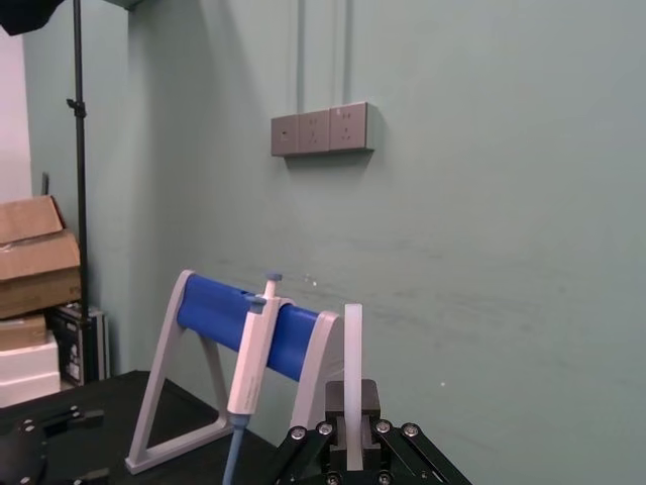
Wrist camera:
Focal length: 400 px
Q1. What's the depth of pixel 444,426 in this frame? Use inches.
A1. Close to 28.4 inches.

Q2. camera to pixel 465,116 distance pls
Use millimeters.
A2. Approximately 667 millimeters.

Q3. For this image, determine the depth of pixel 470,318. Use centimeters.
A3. Approximately 68.1 centimeters.

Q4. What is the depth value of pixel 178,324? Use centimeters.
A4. Roughly 55.4 centimeters from the viewpoint.

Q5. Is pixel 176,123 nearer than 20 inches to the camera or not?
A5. no

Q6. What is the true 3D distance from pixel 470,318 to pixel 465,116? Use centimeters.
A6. Around 34.3 centimeters.

